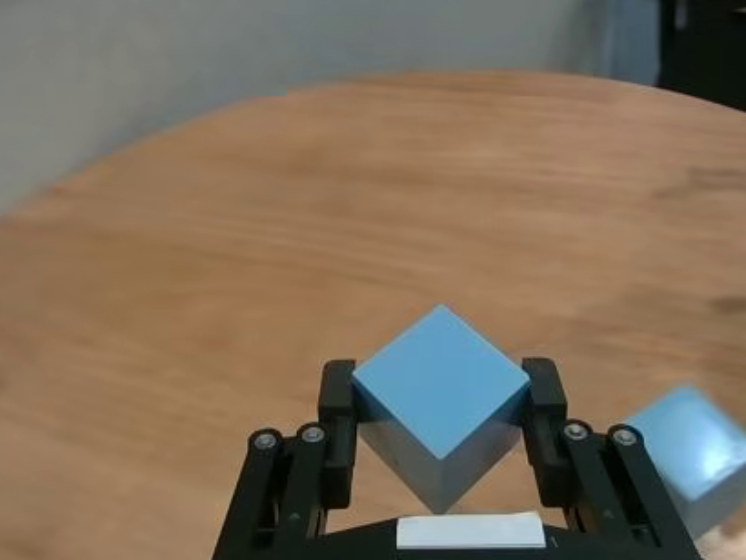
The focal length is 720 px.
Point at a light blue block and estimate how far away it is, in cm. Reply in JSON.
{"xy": [443, 393], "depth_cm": 15.3}
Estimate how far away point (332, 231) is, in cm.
40.0
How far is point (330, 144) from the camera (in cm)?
47.2
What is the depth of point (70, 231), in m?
0.425
